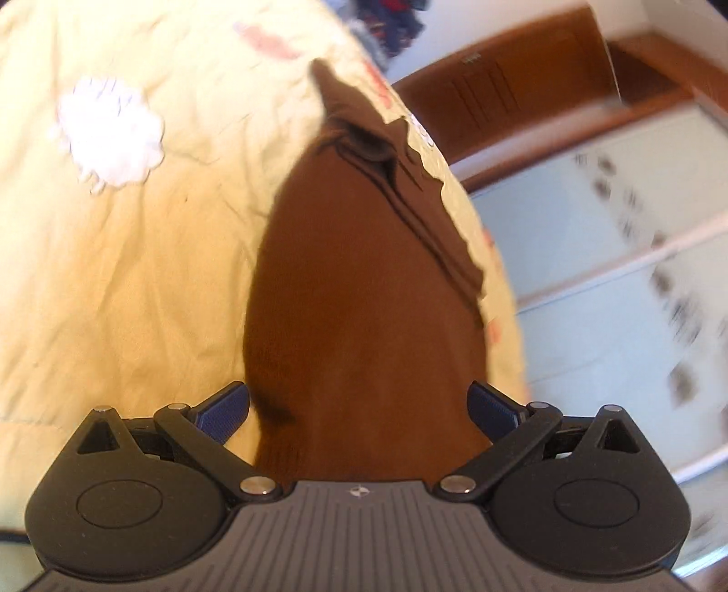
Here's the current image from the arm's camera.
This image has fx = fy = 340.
> does the yellow bedspread seen at column 127, row 256 exceed 10 in in distance from the camera
No.
> Camera distance of the brown door seen at column 513, row 85? Report lengths in inches. A rough figure will do.
82 in.
> The spot at column 302, row 420 vs the spot at column 511, row 457: how much deeper into the scene is the first? Report lengths in inches. A rough figure will do.
4 in.
> If you stretched a string from the brown door seen at column 513, row 85 straight to the brown knit sweater seen at column 364, row 292, how long would it be? Report lengths in inches. A rough figure will do.
110 in.
> Which of the spot at column 254, row 72 and the spot at column 310, row 497 is at the greater distance from the camera?
The spot at column 254, row 72.
